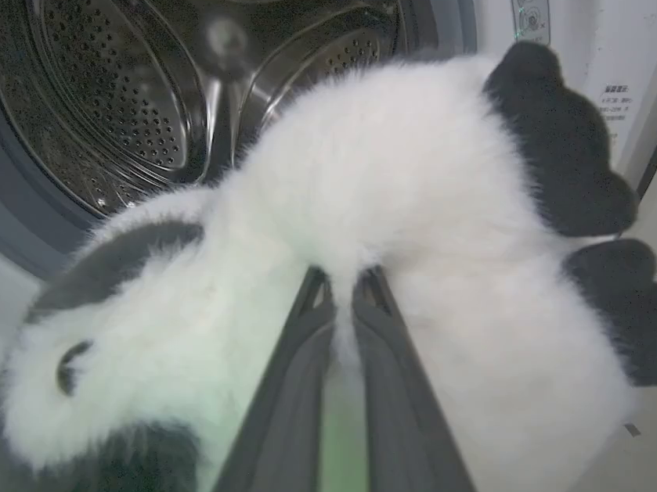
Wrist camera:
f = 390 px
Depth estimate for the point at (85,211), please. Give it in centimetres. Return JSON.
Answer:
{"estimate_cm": 34.1}
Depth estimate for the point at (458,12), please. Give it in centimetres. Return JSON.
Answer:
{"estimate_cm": 22.3}
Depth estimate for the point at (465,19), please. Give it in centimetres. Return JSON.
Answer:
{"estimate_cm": 22.7}
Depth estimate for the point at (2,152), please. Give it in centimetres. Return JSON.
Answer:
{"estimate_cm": 26.8}
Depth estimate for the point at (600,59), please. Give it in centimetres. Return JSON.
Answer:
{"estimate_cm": 23.8}
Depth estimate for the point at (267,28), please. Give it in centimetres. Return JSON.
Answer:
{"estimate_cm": 55.6}
